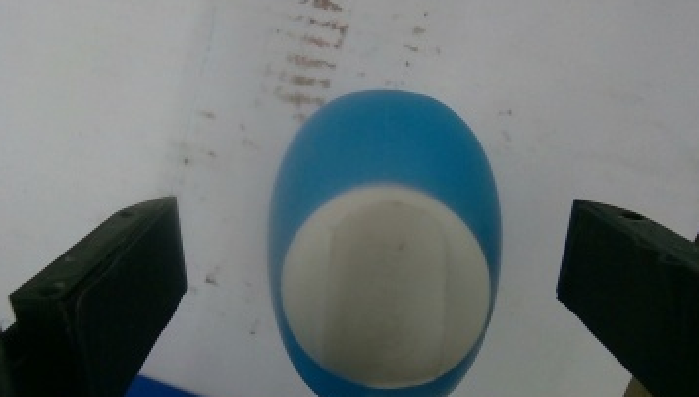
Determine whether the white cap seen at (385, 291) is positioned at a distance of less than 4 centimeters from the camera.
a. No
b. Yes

a

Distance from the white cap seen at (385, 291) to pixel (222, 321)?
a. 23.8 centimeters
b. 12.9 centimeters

a

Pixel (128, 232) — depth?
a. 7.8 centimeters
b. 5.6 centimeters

a

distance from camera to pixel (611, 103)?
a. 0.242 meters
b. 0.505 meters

a

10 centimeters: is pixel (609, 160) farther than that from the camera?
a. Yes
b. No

a

